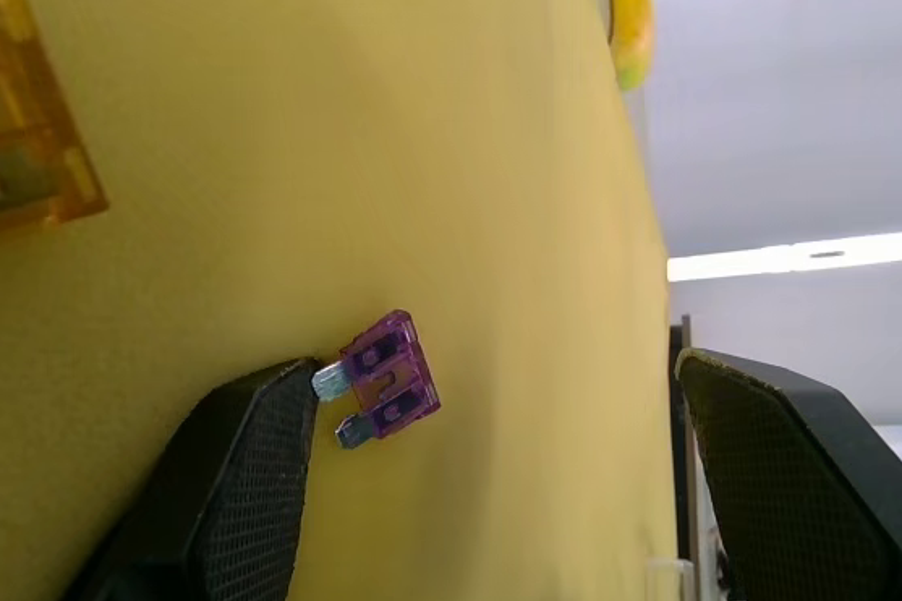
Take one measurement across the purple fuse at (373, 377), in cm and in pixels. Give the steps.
Real size: about 1.7 cm
Edges: (355, 338), (399, 430)
Apparent size = sqrt((399 - 355)^2 + (430 - 338)^2) = 102 px
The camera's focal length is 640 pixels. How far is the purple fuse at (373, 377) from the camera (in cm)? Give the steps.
Depth = focal length * real size / apparent size = 640 * 1.7 / 102 = 10.7 cm
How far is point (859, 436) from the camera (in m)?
0.064
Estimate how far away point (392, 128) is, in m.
0.120
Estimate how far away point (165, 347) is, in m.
0.071
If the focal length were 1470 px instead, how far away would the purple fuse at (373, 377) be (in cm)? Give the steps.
Depth = focal length * real size / apparent size = 1470 * 1.7 / 102 = 24.5 cm
